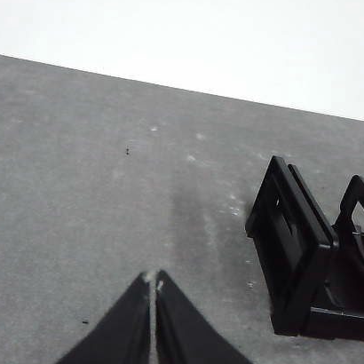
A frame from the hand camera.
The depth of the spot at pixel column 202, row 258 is 13.1 in.
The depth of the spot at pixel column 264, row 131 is 24.3 in.
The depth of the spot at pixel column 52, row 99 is 22.0 in.
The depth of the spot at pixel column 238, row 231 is 14.8 in.
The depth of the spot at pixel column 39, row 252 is 11.7 in.
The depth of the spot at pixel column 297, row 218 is 11.0 in.
